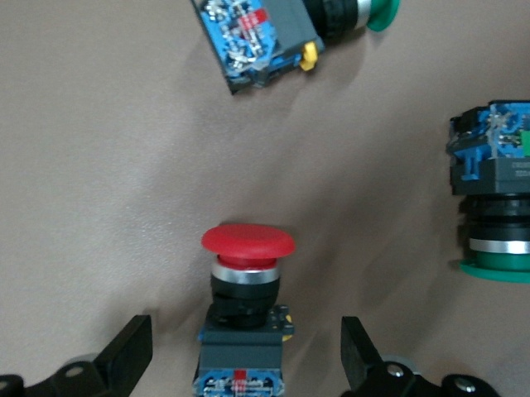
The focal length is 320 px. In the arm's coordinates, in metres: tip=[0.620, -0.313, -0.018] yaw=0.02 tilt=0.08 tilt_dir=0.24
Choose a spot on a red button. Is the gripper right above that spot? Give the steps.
Red button: pixel (248, 307)
Where the gripper would land: (247, 323)
Gap right in the picture ~ 0.000 m
Gap up in the picture ~ 0.023 m
Picture right, in the arm's axes = (cos(yaw), sin(yaw)) = (cos(0.02), sin(0.02)) = (1.000, 0.020)
Picture up, in the arm's axes = (-sin(yaw), cos(yaw)) = (-0.020, 1.000)
Move = gap right * picture right + gap up * picture up = 0.000 * (1.000, 0.020) + 0.023 * (-0.020, 1.000) = (0.000, 0.023) m
Target = tip + move = (0.620, -0.313) + (0.000, 0.023) = (0.620, -0.290) m
Length of the move = sqrt(0.000**2 + 0.023**2) = 0.023 m
Lined up (within 0.02 m)? 0.023 >= 0.02, so no
